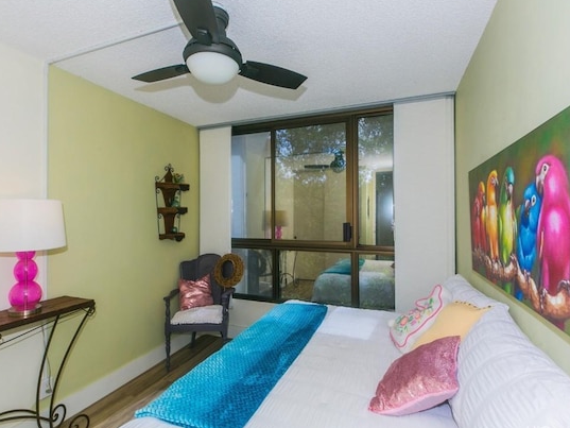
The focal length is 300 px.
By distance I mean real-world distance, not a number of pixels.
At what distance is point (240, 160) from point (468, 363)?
10.1ft

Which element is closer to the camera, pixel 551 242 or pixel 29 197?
pixel 551 242

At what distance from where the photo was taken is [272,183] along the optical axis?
3.52 metres

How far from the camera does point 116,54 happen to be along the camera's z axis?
2.00 m

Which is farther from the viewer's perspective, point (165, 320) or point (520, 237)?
point (165, 320)

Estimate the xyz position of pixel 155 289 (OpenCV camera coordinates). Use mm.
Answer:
(-1342, 777, 3087)

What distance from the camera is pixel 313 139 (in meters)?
3.38

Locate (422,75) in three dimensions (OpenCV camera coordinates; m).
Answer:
(1.08, -1.09, 2.42)

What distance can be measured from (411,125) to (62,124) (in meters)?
2.96

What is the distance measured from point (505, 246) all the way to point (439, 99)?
1.80 metres

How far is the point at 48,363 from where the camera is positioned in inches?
84.0

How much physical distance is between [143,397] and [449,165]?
331 centimetres

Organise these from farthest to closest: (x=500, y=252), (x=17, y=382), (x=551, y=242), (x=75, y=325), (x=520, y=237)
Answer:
(x=75, y=325)
(x=17, y=382)
(x=500, y=252)
(x=520, y=237)
(x=551, y=242)

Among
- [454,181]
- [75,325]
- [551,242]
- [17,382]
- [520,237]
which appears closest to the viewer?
[551,242]

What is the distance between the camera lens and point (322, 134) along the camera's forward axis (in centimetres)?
334

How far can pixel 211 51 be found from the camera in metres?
1.43

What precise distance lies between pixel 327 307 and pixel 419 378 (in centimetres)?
139

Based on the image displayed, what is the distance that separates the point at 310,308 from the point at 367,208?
122 centimetres

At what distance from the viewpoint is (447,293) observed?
1.96 meters

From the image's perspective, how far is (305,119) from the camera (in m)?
3.33

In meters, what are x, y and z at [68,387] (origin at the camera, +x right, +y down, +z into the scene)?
(-1.64, 1.31, 2.25)

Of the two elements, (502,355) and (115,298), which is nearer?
(502,355)

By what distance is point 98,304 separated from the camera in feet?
8.17
